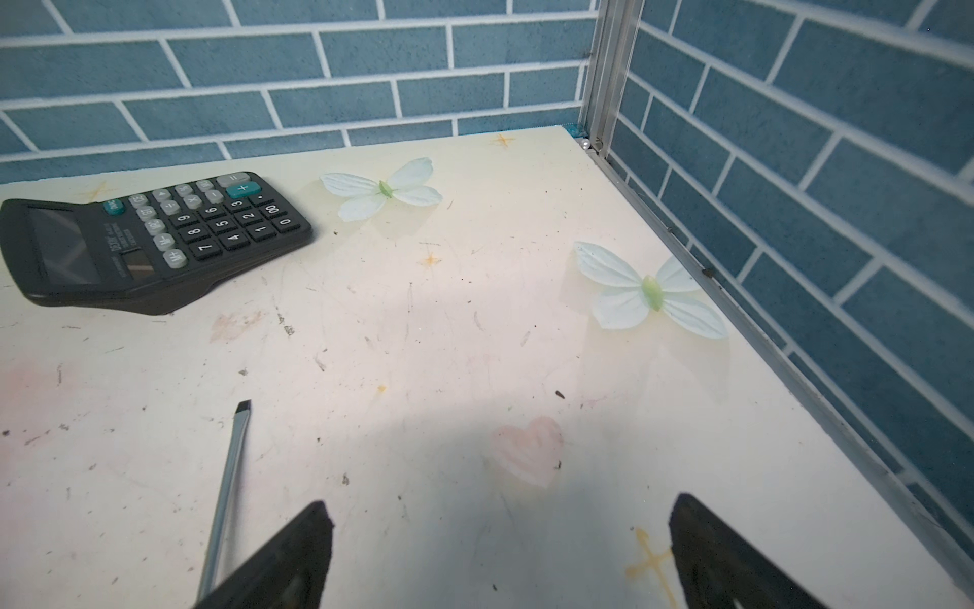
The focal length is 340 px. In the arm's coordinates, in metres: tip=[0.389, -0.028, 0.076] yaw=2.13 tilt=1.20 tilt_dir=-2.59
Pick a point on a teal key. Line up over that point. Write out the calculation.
Teal key: pixel (245, 189)
Where the gripper would land: (491, 561)
Offset right in the picture: about -0.201 m
Offset up in the picture: about 0.239 m
Picture right, in the arm's axes = (cos(yaw), sin(yaw)) = (cos(2.13), sin(2.13)) = (-0.531, 0.848)
Picture up, in the arm's axes = (-sin(yaw), cos(yaw)) = (-0.848, -0.531)
Move = offset right * picture right + offset up * picture up = -0.201 * (-0.531, 0.848) + 0.239 * (-0.848, -0.531) = (-0.096, -0.297) m
Goal = tip + move = (0.389, -0.028) + (-0.096, -0.297) = (0.293, -0.325) m
Distance to move = sqrt((-0.096)^2 + (-0.297)^2) = 0.312 m
Lined up already (within 0.02 m)? 0.312 >= 0.02, so no
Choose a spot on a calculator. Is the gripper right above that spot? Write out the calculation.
Calculator: pixel (140, 252)
Where the gripper would land: (491, 561)
Offset right in the picture: about -0.224 m
Offset up in the picture: about 0.153 m
Picture right, in the arm's axes = (cos(yaw), sin(yaw)) = (cos(2.13), sin(2.13)) = (-0.531, 0.848)
Picture up, in the arm's axes = (-sin(yaw), cos(yaw)) = (-0.848, -0.531)
Move = offset right * picture right + offset up * picture up = -0.224 * (-0.531, 0.848) + 0.153 * (-0.848, -0.531) = (-0.011, -0.271) m
Goal = tip + move = (0.389, -0.028) + (-0.011, -0.271) = (0.378, -0.299) m
Distance to move = sqrt((-0.011)^2 + (-0.271)^2) = 0.271 m
Lined up (within 0.02 m)? 0.271 >= 0.02, so no
